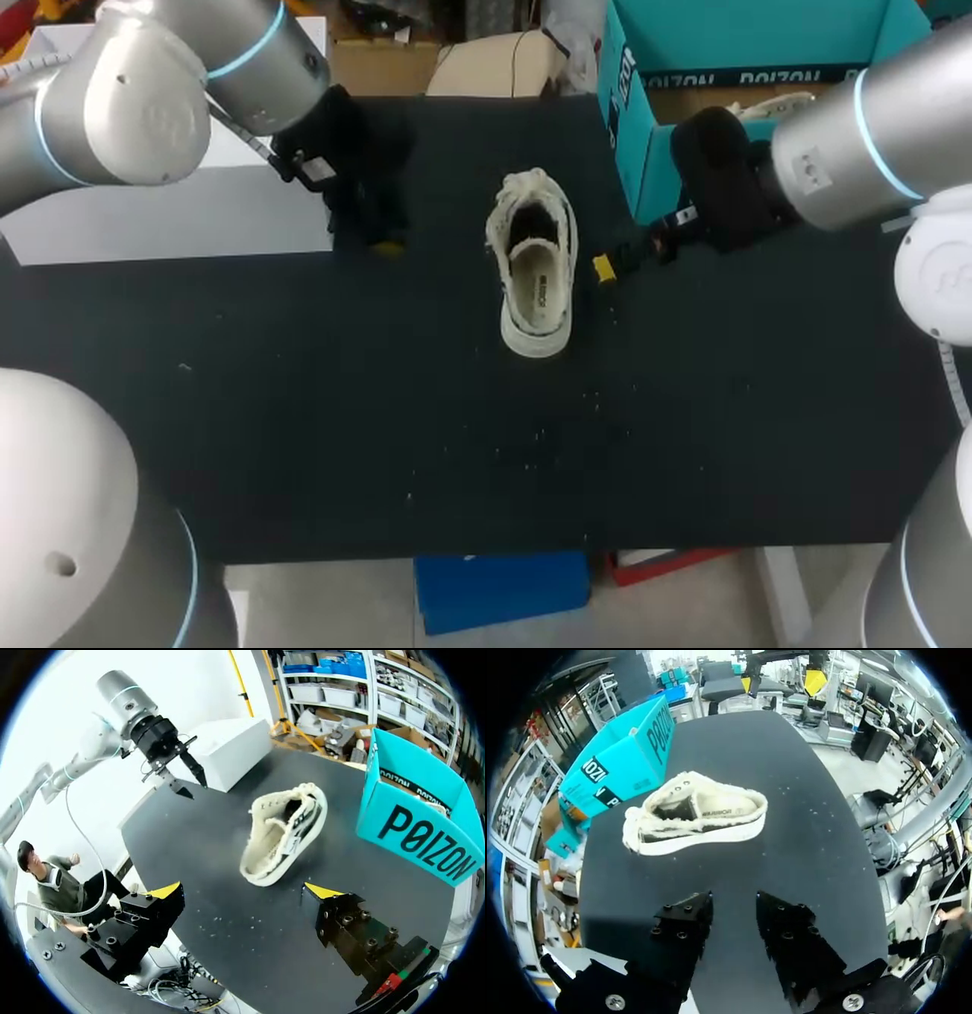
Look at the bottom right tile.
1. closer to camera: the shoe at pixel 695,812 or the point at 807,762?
Looks like the shoe at pixel 695,812.
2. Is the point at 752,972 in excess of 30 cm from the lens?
No
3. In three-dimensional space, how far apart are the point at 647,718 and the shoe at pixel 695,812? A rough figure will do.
approx 28 cm
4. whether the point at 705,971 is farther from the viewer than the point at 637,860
No
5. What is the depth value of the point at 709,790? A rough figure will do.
It's about 24 cm away.
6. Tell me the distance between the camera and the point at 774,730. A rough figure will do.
The point at 774,730 sits about 43 cm away.
